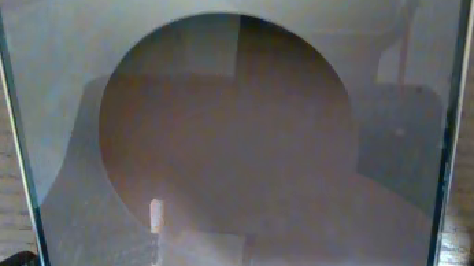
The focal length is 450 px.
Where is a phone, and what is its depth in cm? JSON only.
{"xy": [230, 11], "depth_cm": 7.8}
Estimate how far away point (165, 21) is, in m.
0.079
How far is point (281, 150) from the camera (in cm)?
8.6
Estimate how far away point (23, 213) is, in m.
0.096
